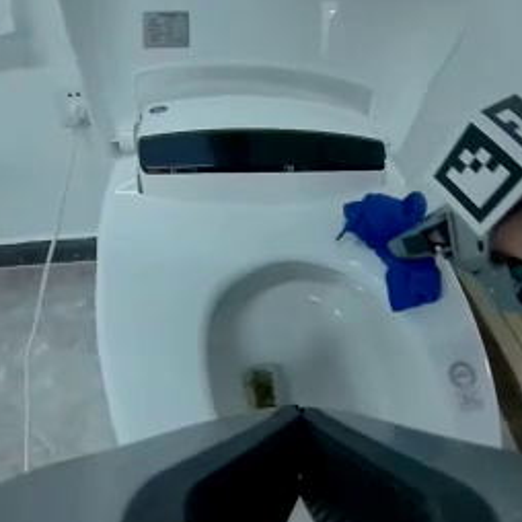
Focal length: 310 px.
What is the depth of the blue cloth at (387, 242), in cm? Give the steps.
Actual size ≈ 12.8 cm
Edge pixels: (378, 194), (400, 309)
Size in the image = √((400 - 378)² + (309 - 194)²) = 117 px
Distance = focal length · actual size / size in the image = 310 · 12.8 / 117 = 33.9 cm
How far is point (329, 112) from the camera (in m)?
0.400
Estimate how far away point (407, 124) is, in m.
0.398
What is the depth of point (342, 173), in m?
0.365
